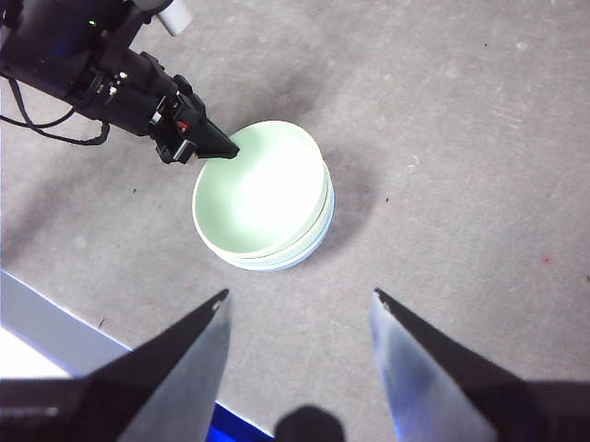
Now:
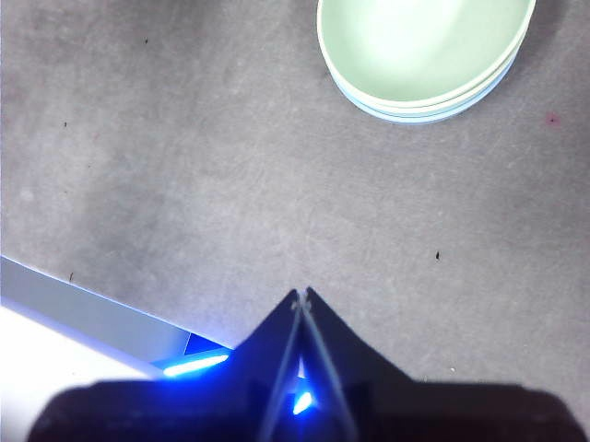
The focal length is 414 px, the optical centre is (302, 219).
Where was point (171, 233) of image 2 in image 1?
[207, 297]
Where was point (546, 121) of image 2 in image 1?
[542, 257]
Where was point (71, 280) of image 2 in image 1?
[100, 326]
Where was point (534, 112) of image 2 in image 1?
[533, 249]
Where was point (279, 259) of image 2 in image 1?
[303, 337]
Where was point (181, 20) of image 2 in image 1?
hidden
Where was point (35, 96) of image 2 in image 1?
[113, 163]
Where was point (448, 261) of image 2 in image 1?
hidden
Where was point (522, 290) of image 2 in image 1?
hidden
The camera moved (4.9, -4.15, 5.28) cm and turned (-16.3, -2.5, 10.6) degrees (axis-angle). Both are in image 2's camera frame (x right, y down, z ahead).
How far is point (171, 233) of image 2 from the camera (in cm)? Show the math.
In image 1: (207, 297)
Lens distortion: small
Without the rotation = (207, 297) rotated by (16.3, 2.5, -10.6) degrees = (232, 193)
Disparity in x = 232 − 171 = 61 px
Pixels from centre = 232 − 302 = -70 px
Depth = (focal length × move right − pixels from centre × move ahead) / disparity = (414 × 4.9 − (-70) × 5.28) / 61 = (2028.6 − (-369.6)) / 61 = 2398.2 / 61 = 39.3 cm
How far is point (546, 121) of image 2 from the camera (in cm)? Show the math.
In image 1: (542, 257)
Lens distortion: small
Without the rotation = (542, 257) rotated by (16.3, 2.5, -10.6) degrees = (566, 88)
Disparity in y = 88 − 121 = -33 px
Pixels from centre = 88 − 219 = -131 px
Depth = (focal length × move down − pixels from centre × move ahead) / disparity = (414 × (-4.15) − (-131) × 5.28) / (-33) = (-1718.1 − (-691.68)) / (-33) = -1026.42 / (-33) = 31.1 cm
